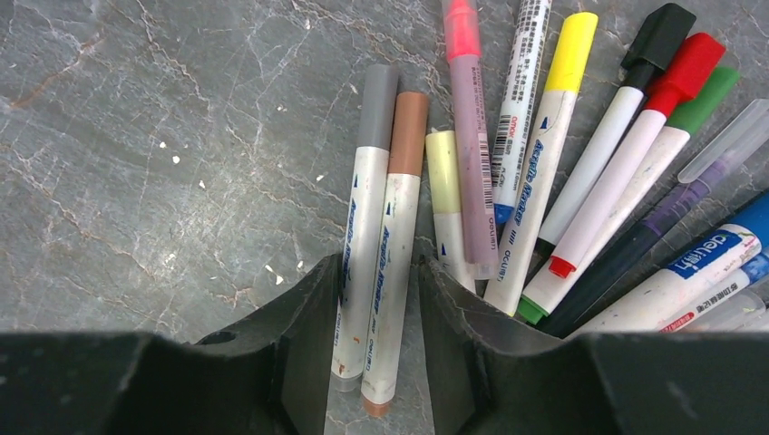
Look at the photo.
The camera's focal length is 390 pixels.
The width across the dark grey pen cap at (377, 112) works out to 12 mm.
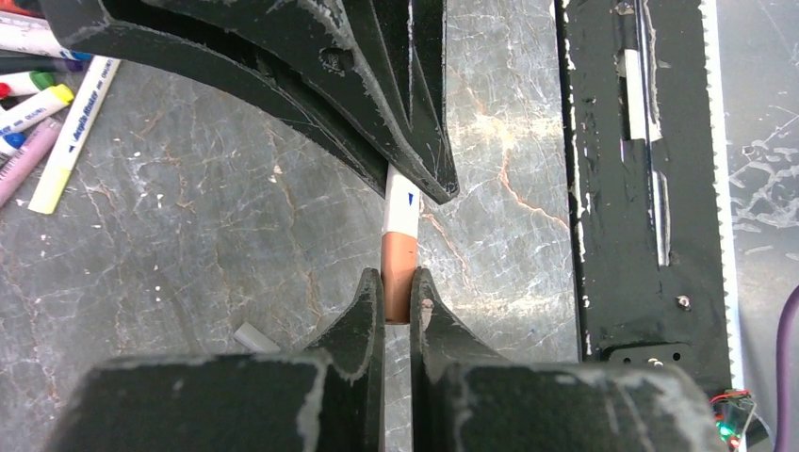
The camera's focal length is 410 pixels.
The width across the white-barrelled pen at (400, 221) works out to 12 mm.
